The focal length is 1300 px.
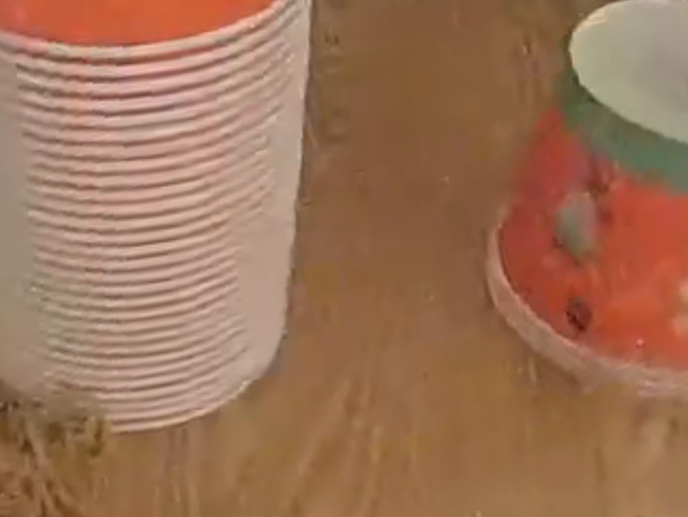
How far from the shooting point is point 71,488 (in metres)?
0.590

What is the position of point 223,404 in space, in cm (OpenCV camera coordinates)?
(-5.9, 7.1, 64.4)

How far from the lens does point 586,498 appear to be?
62.4 cm

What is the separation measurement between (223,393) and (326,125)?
8.17 inches

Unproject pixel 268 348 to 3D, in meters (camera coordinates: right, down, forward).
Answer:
(-0.038, 0.045, 0.669)

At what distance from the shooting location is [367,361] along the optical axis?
68.1cm

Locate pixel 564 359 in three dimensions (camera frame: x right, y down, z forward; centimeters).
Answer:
(11.1, 5.0, 66.1)

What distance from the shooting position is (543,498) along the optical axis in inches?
24.45

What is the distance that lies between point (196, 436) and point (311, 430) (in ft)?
0.185

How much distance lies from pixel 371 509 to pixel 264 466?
0.055m

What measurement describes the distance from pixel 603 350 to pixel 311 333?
0.152 metres

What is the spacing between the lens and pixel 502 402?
0.663m

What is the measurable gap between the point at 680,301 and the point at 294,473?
202 millimetres

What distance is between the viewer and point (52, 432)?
0.602 meters

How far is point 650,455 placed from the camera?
2.120 ft

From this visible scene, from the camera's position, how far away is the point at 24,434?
59.9 centimetres

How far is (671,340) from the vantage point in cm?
65.7

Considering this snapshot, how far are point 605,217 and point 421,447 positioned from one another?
142mm
